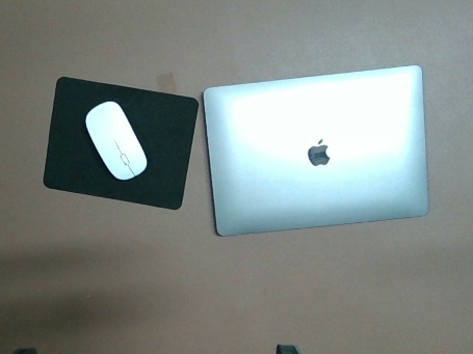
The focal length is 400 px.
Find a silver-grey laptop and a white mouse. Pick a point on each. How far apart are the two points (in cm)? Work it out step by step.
Silver-grey laptop: at (314, 152), depth ≈ 56.5 cm
White mouse: at (117, 146), depth ≈ 55.5 cm
Offset in the image plane ≈ 27.4 cm
Depth offset = 56.5 − 55.5 = 1.0 cm
Straight-line distance = √(offset in the image plane² + depth offset²) = √(27.4² + 1.0²) = 27.4 cm
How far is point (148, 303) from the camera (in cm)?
60.0
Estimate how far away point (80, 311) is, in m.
0.605
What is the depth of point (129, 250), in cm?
59.4
